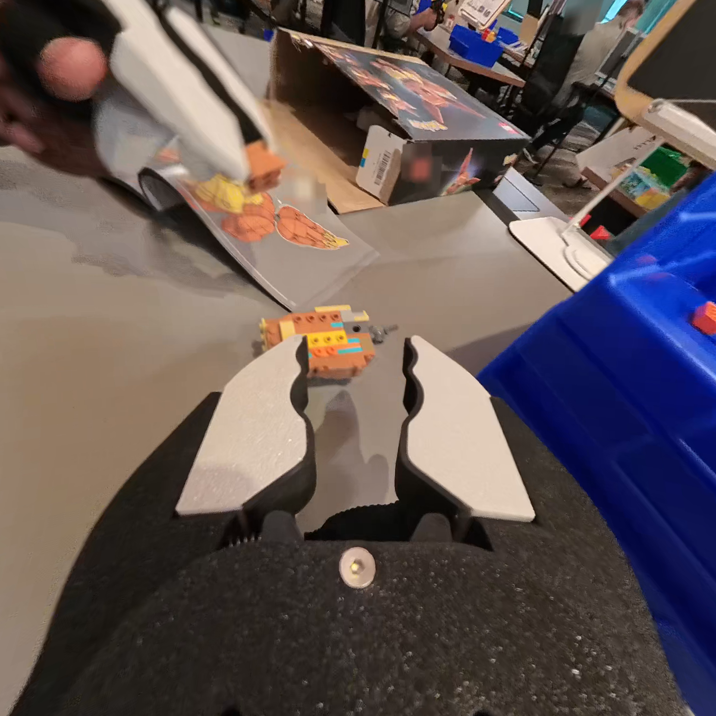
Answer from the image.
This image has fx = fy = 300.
Is the spot at (x=633, y=141) nearer to the camera than the spot at (x=523, y=292), or the other way round? The spot at (x=523, y=292)
Give an estimate of the distance between the spot at (x=523, y=292) and the spot at (x=373, y=100). [meters] A rough figure will do. 0.27 m
Need to know if the spot at (x=377, y=190) is further from the camera than the spot at (x=37, y=468). Yes
The spot at (x=675, y=63) or the spot at (x=586, y=480), which one's closer? The spot at (x=586, y=480)
Work out how far the spot at (x=373, y=100) is from the camera's viewpoint. [meters] A rough figure will do. 0.33 m
